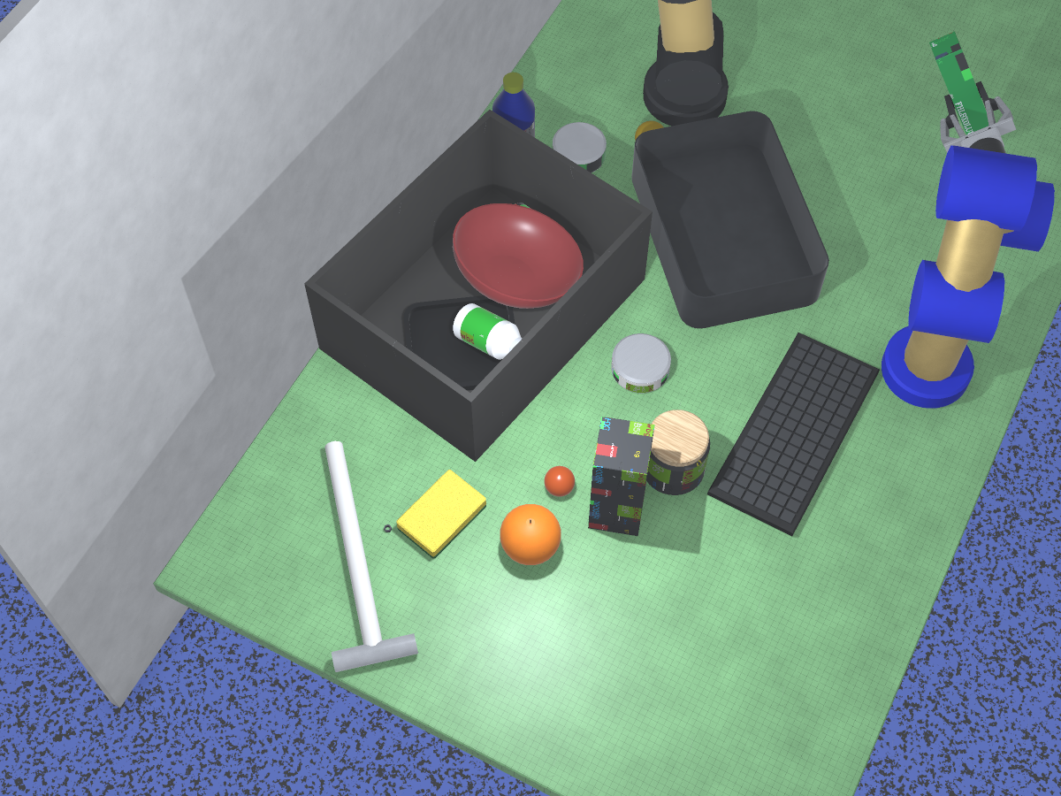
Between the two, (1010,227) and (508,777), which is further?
(508,777)

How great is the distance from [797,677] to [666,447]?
348 millimetres

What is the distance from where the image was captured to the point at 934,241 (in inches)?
91.38

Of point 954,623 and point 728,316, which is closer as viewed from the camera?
point 728,316

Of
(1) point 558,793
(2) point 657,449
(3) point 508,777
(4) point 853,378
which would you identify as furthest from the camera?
(3) point 508,777

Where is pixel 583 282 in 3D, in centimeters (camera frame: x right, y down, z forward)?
(7.4, -15.9, 207.8)

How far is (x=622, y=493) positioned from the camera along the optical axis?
1.969 metres

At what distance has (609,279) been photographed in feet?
7.063

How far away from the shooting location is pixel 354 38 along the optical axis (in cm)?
264.8

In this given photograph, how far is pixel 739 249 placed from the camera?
230.9 cm

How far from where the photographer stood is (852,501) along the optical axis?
6.885 feet

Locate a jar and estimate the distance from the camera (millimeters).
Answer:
[678,452], 2026 millimeters

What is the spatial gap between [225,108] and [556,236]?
1.866ft

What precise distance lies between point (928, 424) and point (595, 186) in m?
0.588

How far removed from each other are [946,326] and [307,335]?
140.7 centimetres

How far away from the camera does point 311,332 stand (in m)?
3.018

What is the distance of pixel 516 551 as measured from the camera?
78.78 inches

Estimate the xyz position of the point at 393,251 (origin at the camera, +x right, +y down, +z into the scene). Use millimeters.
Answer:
(-201, -215, 2219)
